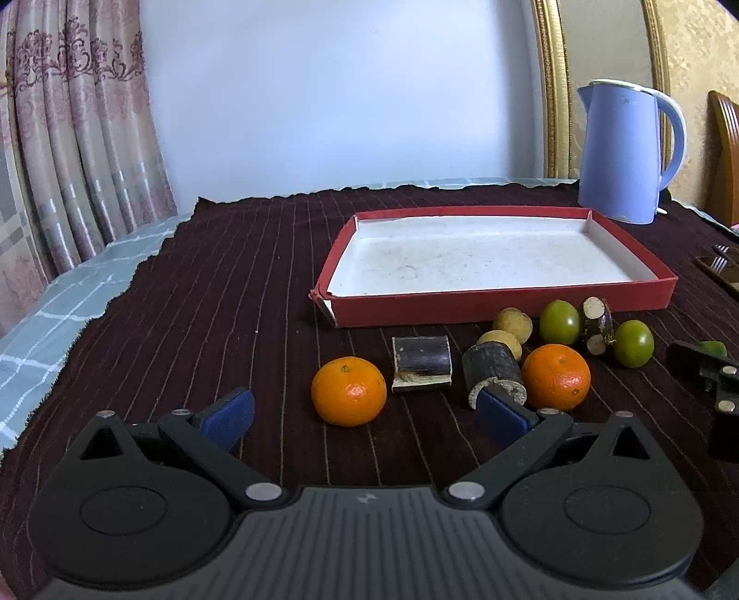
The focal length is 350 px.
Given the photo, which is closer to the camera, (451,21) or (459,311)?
(459,311)

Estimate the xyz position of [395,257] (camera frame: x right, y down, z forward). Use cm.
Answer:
(3.1, -5.3, 36.6)

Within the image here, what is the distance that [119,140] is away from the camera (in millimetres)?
808

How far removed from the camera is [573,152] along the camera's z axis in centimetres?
69.1

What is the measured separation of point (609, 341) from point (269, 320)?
0.872 ft

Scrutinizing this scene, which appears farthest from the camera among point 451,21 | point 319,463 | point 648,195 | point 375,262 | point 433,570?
point 451,21

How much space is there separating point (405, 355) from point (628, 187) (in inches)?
18.96

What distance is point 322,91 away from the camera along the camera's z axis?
2.665 ft

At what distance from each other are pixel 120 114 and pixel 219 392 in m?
1.14

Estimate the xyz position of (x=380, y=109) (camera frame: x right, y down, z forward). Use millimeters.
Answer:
(39, -532, 822)

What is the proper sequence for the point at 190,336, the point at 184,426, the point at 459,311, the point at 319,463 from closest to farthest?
1. the point at 184,426
2. the point at 319,463
3. the point at 459,311
4. the point at 190,336

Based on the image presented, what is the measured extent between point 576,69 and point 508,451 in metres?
0.93

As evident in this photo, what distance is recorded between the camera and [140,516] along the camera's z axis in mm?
44

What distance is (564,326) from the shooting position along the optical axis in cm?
20.3

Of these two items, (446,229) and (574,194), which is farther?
(574,194)

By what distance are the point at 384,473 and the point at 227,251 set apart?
39.1 cm

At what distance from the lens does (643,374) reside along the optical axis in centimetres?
17.9

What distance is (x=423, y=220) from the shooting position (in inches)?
15.51

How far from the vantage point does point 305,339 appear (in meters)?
0.26

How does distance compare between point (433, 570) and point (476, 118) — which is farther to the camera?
point (476, 118)

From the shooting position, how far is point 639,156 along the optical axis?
1.206 feet

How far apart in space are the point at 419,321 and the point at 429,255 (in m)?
0.13

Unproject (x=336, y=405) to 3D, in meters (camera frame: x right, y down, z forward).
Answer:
(-0.016, 0.051, 0.175)
